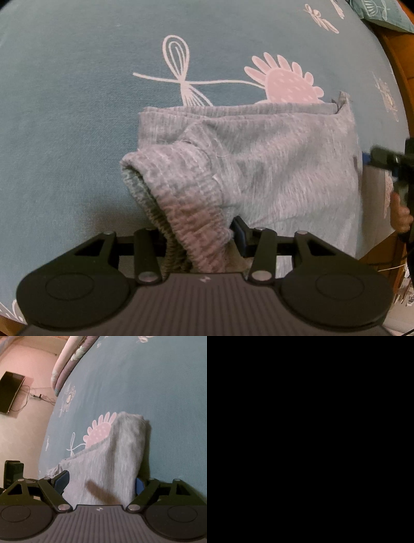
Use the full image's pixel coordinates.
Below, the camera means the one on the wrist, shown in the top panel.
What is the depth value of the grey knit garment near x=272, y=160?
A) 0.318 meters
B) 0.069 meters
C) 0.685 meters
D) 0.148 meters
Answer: D
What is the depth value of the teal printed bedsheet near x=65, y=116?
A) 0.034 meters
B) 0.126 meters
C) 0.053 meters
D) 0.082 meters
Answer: B
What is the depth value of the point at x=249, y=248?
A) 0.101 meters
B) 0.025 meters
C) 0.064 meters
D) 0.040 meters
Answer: A
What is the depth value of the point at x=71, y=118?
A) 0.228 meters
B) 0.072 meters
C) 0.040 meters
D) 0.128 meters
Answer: D
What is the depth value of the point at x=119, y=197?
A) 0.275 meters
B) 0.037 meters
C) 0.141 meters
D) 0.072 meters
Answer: C
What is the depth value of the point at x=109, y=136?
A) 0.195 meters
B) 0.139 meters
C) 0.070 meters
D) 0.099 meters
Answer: B
